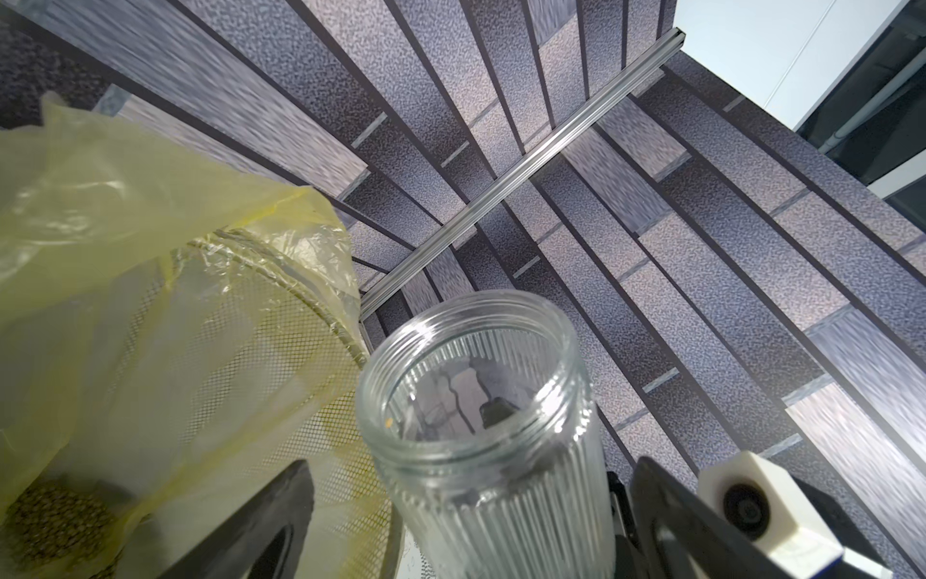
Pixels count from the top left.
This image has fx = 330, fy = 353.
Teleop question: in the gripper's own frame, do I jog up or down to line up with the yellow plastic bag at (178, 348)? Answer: It's down in the gripper's frame.
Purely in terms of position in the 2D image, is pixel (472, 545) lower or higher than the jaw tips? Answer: In the 2D image, pixel (472, 545) appears lower than the jaw tips.
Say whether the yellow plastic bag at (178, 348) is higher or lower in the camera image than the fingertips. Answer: The yellow plastic bag at (178, 348) is higher in the camera image.
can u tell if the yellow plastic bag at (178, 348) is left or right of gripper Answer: Pretty sure it's left.
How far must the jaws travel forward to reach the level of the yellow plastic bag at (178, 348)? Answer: It's 4.8 inches.
